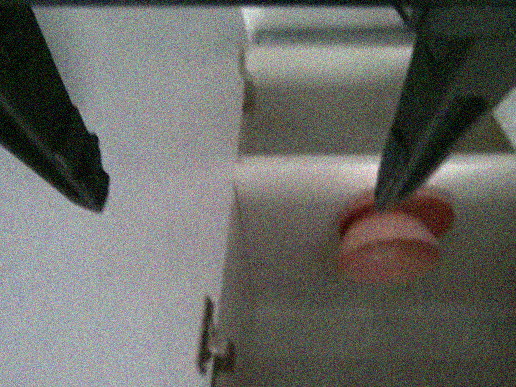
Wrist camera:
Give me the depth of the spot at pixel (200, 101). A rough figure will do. 358 mm
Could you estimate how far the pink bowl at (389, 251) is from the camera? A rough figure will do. 539 mm
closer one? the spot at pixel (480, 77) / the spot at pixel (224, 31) the spot at pixel (480, 77)
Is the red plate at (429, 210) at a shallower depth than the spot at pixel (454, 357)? yes
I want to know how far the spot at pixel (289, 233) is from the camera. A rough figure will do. 542 mm
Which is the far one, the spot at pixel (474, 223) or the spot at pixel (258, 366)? the spot at pixel (258, 366)
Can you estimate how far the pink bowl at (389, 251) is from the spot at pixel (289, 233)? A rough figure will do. 156 mm
